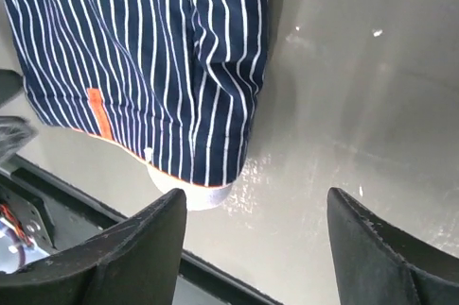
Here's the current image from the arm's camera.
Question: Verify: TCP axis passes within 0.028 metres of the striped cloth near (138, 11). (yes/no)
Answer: No.

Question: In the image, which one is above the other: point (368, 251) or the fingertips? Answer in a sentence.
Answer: The fingertips appear above point (368, 251) in the image.

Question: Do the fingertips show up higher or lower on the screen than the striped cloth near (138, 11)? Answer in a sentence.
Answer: In the picture, the fingertips appear lower than the striped cloth near (138, 11).

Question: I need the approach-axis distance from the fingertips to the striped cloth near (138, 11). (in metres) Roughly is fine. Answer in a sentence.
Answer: Looking down the gripper's axis, the fingertips are behind the striped cloth near (138, 11) by 0.06 metres.

